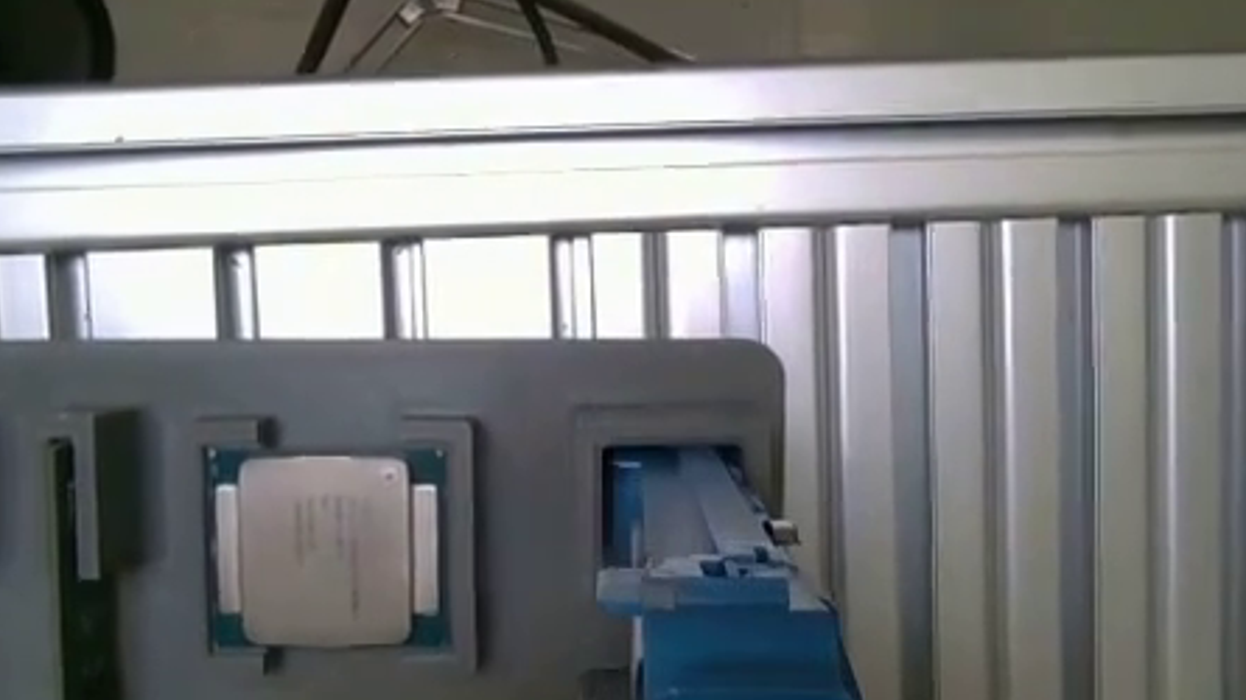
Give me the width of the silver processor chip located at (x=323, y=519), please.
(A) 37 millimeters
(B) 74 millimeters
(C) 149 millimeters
(A) 37 millimeters
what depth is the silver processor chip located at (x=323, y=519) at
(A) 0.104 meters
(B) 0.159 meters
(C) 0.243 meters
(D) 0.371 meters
(C) 0.243 meters
